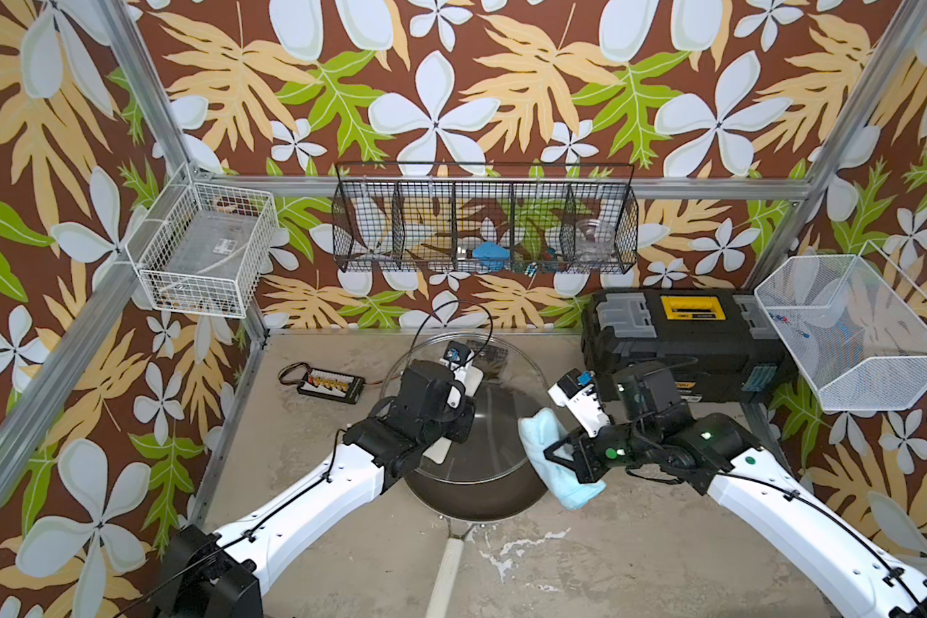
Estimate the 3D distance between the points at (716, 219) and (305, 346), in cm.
98.1
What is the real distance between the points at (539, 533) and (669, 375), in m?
0.45
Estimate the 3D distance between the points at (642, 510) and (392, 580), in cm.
48.5
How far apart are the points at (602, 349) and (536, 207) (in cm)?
31.2
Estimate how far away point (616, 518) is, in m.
0.93
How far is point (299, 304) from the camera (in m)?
1.22
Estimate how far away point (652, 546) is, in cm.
89.9
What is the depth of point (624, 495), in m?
0.96
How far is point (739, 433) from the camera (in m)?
0.54
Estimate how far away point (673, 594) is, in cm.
84.1
